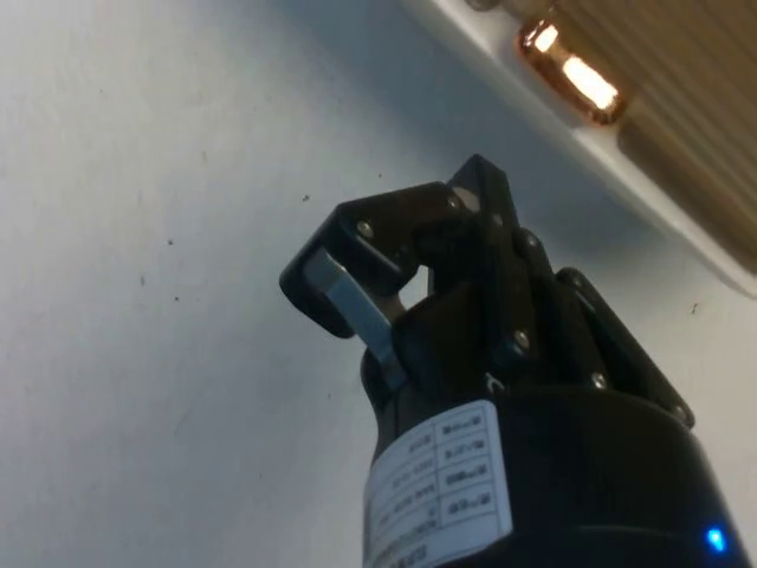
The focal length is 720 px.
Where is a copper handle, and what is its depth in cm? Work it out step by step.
Position in the image: (571, 73)
Opposite edges: (524, 26), (616, 120)
Size in the image = sqrt((616 - 524)^2 + (120 - 26)^2) = 132 px
True size: about 4.5 cm
Depth = focal length * true size / size in the image = 720 * 4.5 / 132 = 24.5 cm
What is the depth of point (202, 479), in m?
0.402
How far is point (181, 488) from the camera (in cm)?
40.2
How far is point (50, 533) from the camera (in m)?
0.398
